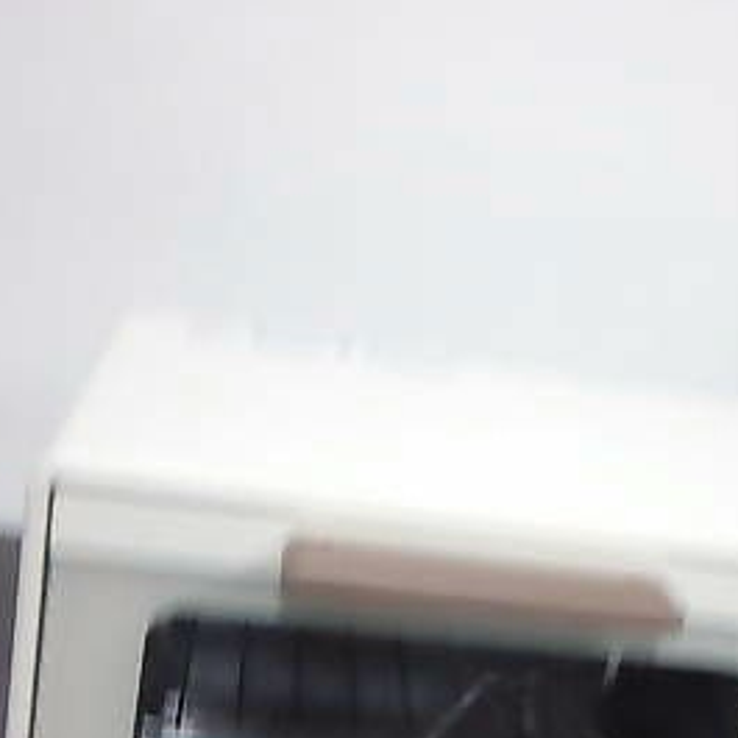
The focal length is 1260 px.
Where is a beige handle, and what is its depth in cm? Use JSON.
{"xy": [318, 572], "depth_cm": 41.5}
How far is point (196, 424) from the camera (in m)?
0.46
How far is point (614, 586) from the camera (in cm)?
43.9
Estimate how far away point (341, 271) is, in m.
0.80
